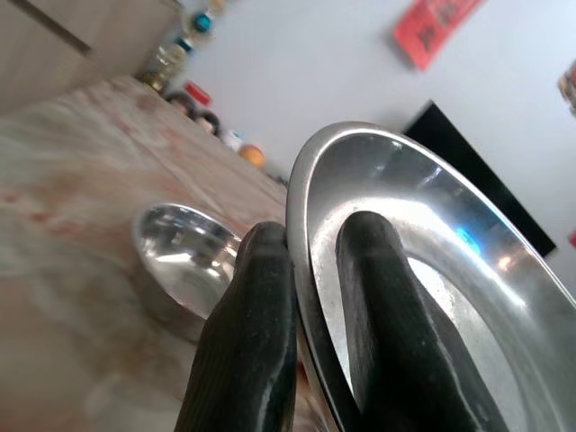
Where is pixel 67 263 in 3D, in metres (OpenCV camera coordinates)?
(-0.161, 0.032, 0.258)

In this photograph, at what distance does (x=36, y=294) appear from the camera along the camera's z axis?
0.223 metres

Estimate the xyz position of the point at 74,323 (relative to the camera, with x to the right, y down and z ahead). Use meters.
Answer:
(-0.136, 0.066, 0.225)

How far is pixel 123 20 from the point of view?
74.4cm

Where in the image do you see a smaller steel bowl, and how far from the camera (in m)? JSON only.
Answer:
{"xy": [180, 260], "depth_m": 0.318}

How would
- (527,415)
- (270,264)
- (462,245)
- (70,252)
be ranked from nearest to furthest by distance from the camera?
(270,264), (527,415), (462,245), (70,252)

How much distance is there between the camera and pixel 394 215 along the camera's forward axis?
18.6cm

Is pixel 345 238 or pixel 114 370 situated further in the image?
pixel 114 370

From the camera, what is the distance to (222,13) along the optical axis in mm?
1184

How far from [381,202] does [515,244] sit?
0.288 ft

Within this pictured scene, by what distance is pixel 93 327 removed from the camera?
23.1 centimetres

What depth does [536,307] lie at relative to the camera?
0.197 m

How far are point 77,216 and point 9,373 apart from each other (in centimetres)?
15.2

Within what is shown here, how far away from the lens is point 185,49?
1191 millimetres

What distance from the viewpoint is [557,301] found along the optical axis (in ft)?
0.640

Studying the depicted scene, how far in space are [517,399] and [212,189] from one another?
0.470 metres

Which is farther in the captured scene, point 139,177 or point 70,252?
point 139,177

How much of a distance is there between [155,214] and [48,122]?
0.201 metres
